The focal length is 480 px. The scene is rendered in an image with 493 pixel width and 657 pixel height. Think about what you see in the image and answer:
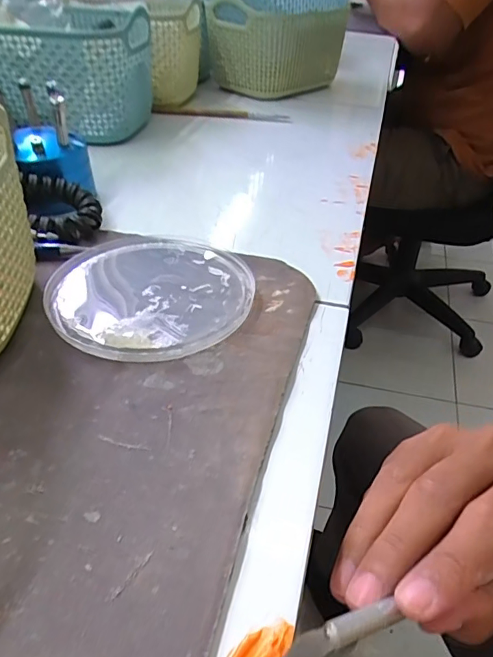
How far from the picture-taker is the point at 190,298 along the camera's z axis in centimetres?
25.4

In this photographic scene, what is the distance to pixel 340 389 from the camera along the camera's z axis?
128.6cm

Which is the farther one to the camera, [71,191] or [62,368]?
[71,191]

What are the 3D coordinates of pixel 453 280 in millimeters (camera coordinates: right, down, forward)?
(688, -156, 1575)

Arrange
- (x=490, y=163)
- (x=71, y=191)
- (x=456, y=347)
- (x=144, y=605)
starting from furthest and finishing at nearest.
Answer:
(x=456, y=347)
(x=490, y=163)
(x=71, y=191)
(x=144, y=605)

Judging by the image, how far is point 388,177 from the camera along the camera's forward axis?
1.136 meters

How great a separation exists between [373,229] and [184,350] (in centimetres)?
106.5

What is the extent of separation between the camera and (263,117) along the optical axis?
1.688 feet

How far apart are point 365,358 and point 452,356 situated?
263mm

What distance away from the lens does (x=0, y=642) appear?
13.1 centimetres

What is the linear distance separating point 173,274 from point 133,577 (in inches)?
6.43

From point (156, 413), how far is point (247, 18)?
18.61 inches

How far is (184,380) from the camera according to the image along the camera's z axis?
0.696 ft

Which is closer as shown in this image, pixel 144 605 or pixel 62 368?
pixel 144 605

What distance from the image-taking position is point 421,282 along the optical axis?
5.172 ft

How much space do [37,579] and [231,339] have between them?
0.127 m

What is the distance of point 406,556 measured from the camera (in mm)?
156

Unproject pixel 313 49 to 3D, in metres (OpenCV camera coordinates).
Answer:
(0.078, -0.317, 0.571)

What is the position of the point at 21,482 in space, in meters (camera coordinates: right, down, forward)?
(-0.079, 0.055, 0.171)

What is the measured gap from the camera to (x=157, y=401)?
7.96 inches

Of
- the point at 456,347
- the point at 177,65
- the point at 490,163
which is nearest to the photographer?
the point at 177,65

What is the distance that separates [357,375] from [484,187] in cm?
55.3

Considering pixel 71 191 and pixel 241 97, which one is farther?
pixel 241 97
